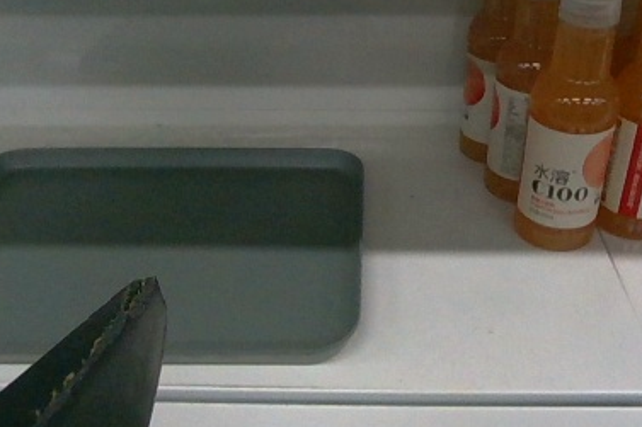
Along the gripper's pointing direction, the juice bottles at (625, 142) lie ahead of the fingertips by 35.7 cm.
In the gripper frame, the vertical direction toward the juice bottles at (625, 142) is down.
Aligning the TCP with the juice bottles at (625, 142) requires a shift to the right.
